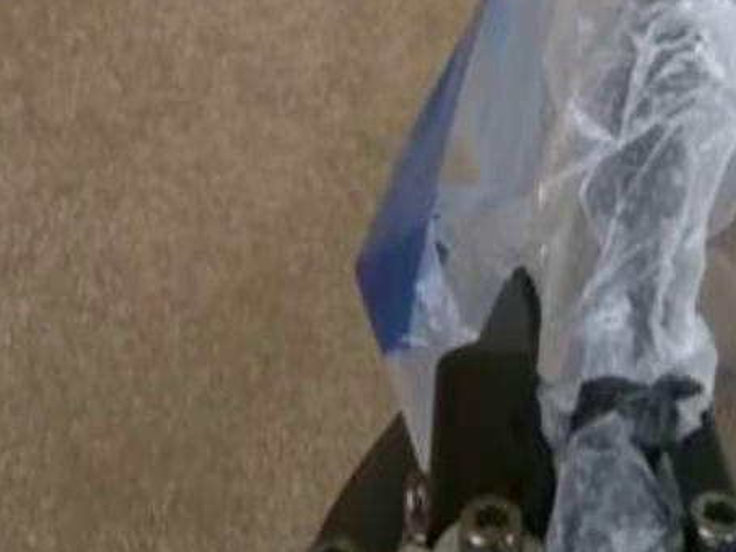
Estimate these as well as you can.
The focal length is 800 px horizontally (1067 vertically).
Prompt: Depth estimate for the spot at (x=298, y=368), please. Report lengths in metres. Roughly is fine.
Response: Around 0.46 metres

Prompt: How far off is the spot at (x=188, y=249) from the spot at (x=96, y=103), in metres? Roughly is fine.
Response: Around 0.08 metres

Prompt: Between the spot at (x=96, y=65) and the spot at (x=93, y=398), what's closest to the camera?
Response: The spot at (x=93, y=398)

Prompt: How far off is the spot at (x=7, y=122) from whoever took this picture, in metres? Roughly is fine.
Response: Around 0.45 metres

